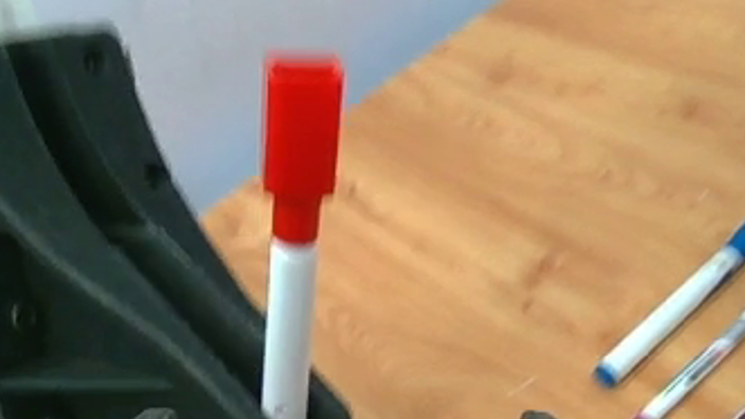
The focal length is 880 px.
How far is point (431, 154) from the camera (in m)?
0.728
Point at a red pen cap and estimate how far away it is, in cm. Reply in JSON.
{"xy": [302, 84], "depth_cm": 14.2}
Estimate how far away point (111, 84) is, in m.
0.212
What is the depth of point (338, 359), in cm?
60.2
